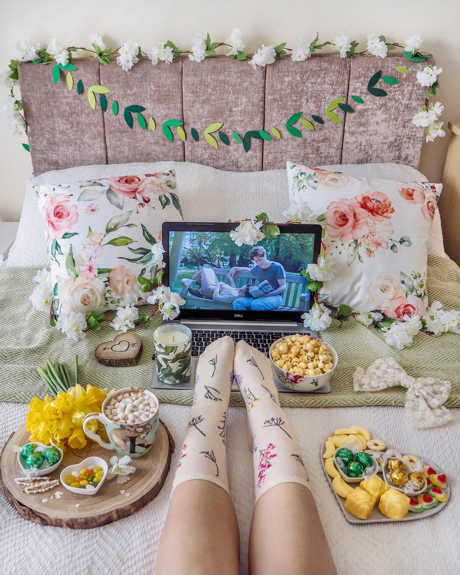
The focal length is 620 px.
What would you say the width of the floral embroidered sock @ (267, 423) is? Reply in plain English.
Measured across, the floral embroidered sock @ (267, 423) comes to 0.07 metres.

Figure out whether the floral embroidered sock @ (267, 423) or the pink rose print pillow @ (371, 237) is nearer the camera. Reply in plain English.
Between the floral embroidered sock @ (267, 423) and the pink rose print pillow @ (371, 237), the nearer to the camera turns out to be the floral embroidered sock.

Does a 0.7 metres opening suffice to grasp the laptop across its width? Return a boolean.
True

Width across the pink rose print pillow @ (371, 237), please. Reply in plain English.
Edge to edge, the pink rose print pillow @ (371, 237) spans 0.40 metres.

